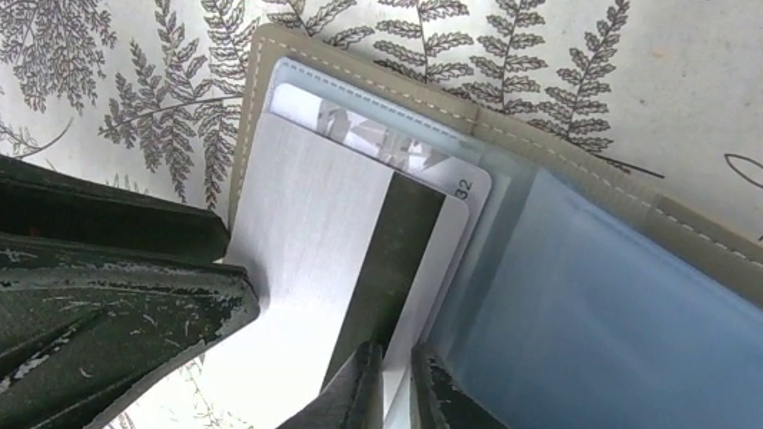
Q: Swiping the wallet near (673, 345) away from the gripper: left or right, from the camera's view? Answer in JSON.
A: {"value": "right"}
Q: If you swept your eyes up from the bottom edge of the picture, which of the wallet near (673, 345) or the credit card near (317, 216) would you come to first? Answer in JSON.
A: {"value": "the wallet"}
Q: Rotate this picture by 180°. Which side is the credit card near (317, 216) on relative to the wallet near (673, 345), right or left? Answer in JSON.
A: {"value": "right"}
